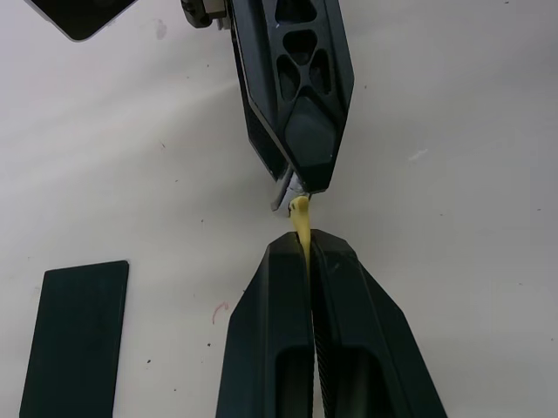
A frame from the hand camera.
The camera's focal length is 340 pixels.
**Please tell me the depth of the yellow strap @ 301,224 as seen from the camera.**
About 9.2cm.

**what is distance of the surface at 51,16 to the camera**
About 11.0cm.

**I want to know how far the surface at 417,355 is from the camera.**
About 6.0cm.

